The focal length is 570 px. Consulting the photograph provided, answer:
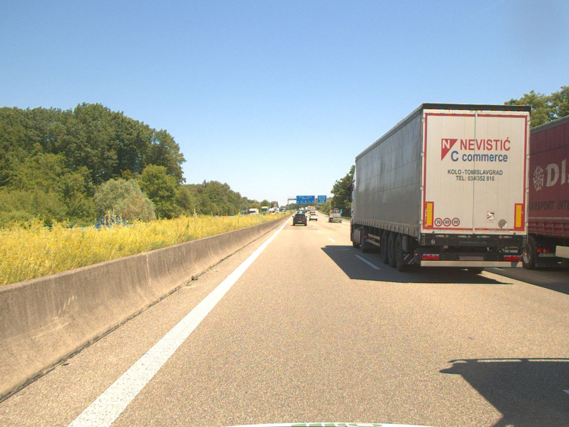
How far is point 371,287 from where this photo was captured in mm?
12942

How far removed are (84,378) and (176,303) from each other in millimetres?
4803

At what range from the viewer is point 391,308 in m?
9.95

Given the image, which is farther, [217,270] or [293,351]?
[217,270]

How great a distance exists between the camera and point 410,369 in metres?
5.92

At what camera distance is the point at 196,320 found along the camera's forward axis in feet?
28.8

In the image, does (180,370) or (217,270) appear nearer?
(180,370)

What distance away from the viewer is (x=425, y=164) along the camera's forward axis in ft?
40.7

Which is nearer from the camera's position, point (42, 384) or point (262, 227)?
point (42, 384)

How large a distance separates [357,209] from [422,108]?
13.0 m

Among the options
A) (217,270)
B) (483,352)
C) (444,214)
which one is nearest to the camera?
(483,352)

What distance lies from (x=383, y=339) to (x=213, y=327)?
7.86ft

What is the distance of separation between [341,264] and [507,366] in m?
12.8

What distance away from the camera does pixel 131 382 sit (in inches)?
216

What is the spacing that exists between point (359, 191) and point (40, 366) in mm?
21305

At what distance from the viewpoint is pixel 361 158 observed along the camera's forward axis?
2493 cm

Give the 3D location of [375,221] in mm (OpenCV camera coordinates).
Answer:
(3257, 273, 20405)

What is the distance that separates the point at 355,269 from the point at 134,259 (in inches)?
354

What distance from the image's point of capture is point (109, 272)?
322 inches

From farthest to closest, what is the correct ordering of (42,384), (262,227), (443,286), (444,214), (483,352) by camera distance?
(262,227)
(443,286)
(444,214)
(483,352)
(42,384)

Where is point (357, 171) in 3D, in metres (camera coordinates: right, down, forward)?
(3.34, -1.83, 26.02)

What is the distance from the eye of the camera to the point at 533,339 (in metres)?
7.44

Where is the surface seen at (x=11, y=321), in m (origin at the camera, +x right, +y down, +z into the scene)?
(-2.47, 0.94, 5.31)
